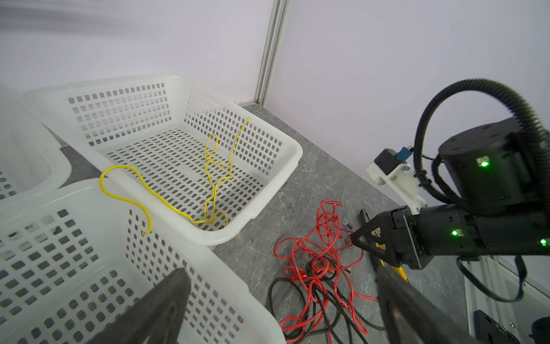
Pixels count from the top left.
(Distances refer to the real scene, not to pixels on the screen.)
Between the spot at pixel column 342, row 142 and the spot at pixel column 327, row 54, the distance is 9.8 inches.
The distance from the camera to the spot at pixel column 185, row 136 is 17.7 inches.
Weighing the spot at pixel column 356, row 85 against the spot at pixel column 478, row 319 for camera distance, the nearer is the spot at pixel column 478, row 319.
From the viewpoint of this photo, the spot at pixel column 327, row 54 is 22.1 inches away.
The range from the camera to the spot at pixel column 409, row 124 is 19.8 inches.
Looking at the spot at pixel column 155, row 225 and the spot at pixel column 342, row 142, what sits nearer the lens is the spot at pixel column 155, row 225.
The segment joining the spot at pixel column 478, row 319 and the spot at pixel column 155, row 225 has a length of 21.0 inches.
